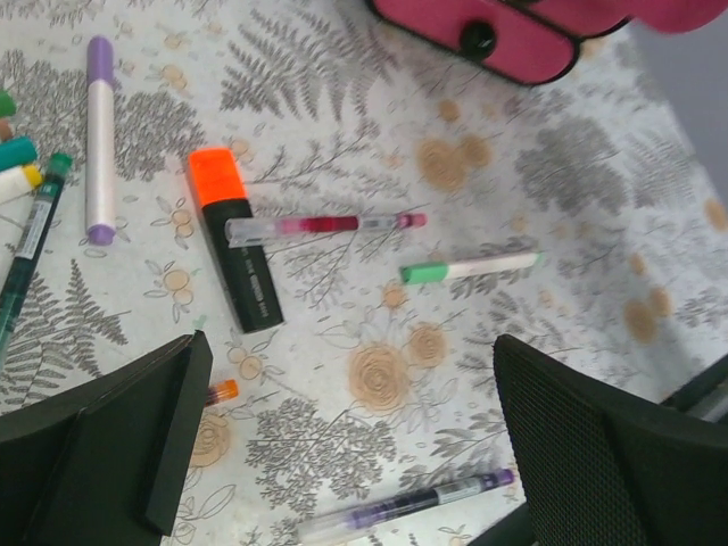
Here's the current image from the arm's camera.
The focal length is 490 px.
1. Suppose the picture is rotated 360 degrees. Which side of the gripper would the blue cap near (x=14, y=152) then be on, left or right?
left
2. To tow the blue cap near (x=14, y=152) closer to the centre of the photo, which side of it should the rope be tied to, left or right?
right
